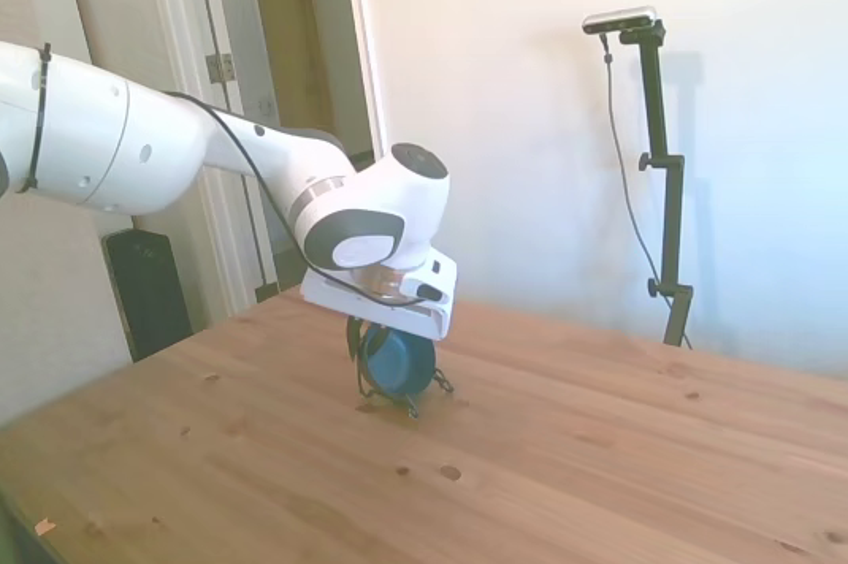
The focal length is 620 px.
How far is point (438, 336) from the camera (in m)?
0.807
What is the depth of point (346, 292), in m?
0.793
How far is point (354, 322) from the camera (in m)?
0.830
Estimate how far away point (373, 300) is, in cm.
79.2
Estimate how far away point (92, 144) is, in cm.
44.9
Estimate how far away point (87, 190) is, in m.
0.466
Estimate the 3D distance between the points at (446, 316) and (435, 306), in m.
0.021
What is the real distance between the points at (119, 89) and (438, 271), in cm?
42.3
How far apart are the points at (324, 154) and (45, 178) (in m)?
0.300
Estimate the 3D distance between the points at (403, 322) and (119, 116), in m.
0.453
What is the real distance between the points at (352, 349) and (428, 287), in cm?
18.4
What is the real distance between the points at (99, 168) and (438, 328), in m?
0.468
